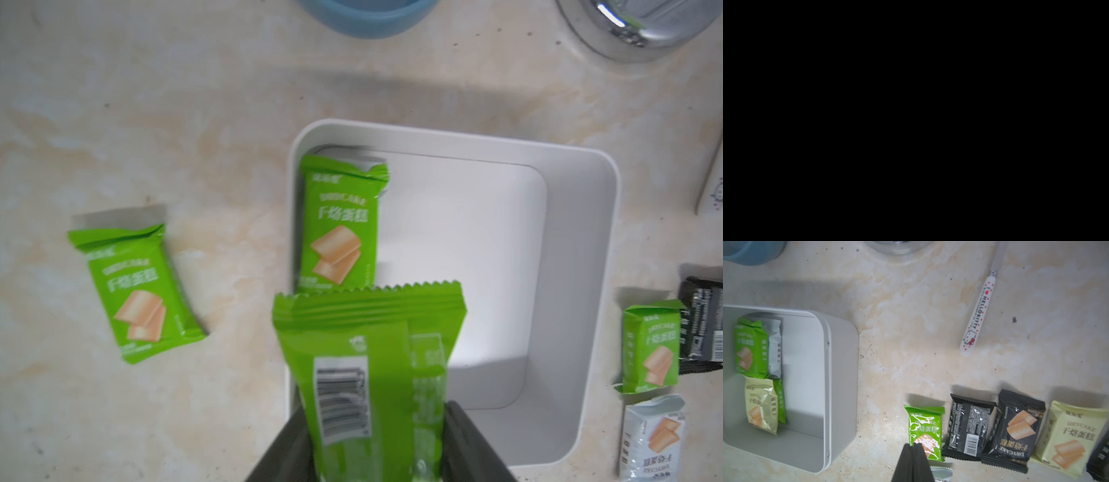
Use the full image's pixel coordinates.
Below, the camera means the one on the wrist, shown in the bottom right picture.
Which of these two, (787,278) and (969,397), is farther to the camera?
(787,278)

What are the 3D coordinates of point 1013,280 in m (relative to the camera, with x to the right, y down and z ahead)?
(0.109, -0.087, 0.147)

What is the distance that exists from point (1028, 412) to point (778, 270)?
0.380m

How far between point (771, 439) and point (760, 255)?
9.56 inches

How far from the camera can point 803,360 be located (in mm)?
214

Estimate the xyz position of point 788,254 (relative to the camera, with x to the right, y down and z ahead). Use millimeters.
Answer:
(-179, -150, 194)

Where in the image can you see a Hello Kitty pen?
(977, 317)

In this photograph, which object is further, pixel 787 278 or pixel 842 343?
pixel 787 278

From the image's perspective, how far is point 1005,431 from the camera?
0.511 feet

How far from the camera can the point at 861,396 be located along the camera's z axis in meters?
0.205

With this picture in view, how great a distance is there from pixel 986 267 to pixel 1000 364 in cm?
10.3

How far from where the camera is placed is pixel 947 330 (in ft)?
0.551

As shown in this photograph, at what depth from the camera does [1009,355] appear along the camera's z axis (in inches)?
6.24

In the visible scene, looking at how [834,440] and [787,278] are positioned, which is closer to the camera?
[834,440]

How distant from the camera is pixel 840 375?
0.538 ft

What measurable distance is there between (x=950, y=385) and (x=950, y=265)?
0.134 metres

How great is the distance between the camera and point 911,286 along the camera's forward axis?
16.8cm

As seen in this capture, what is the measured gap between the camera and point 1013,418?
6.04 inches
